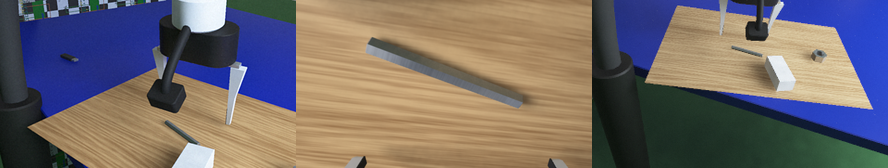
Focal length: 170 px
camera-to-point at (x=407, y=97) distance	98 millimetres
camera-to-point at (x=572, y=66) distance	83 millimetres
camera-to-point at (x=483, y=61) distance	84 millimetres
camera-to-point at (x=426, y=73) distance	81 millimetres
camera-to-point at (x=426, y=151) distance	121 millimetres
camera-to-point at (x=488, y=118) distance	103 millimetres
the point at (x=348, y=124) camera range	110 millimetres
